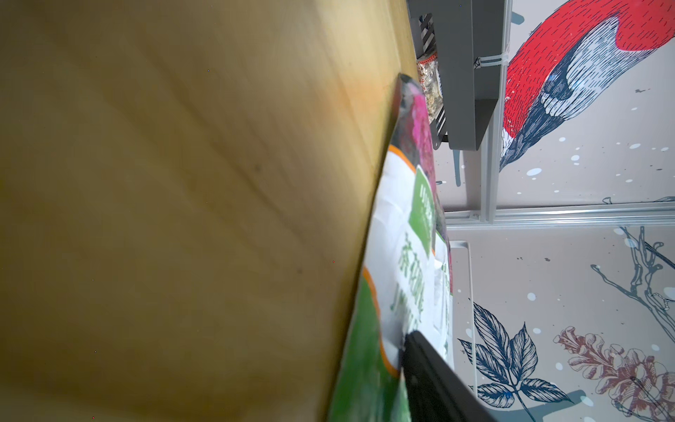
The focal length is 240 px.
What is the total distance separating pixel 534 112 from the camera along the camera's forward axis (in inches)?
17.93

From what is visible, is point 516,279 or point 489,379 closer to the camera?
point 489,379

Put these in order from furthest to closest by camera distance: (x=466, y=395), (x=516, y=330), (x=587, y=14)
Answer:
(x=516, y=330)
(x=587, y=14)
(x=466, y=395)

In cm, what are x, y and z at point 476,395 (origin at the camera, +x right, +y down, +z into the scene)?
(31.1, 38.5, 51.3)

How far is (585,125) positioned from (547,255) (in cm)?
29.6

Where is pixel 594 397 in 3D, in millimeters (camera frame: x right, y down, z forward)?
(486, 333, 440)

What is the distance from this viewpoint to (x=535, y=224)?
0.621m

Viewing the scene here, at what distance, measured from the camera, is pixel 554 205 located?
0.609 m

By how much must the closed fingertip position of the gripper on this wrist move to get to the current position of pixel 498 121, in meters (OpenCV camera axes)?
(0.291, -0.190, 0.322)

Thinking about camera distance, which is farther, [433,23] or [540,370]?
[540,370]

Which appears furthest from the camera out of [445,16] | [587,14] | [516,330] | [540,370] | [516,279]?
[516,279]

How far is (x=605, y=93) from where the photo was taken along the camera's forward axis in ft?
1.310

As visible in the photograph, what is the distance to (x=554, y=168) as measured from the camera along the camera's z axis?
1.744 feet

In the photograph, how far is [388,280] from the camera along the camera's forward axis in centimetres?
8.4

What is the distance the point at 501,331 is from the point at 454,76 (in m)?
0.556

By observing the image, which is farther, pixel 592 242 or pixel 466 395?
pixel 592 242

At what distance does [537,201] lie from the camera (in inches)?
24.21

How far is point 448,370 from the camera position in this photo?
74 millimetres

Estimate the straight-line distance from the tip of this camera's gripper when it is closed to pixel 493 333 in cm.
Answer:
63.5

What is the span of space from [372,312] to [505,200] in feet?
2.406

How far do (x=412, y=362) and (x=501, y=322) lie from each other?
63.6 cm

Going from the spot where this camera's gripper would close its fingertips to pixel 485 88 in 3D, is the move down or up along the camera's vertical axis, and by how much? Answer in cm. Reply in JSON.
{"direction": "up", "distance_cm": 22.7}

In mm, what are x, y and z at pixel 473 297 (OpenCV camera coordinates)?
(359, 219, 609)

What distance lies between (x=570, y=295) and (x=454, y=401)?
27.37 inches

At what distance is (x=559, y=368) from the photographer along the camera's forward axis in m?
0.479

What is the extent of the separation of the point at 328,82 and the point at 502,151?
2.025 ft

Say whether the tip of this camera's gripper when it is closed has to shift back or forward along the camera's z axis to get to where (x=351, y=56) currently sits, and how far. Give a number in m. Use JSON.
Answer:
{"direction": "back", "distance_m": 0.023}
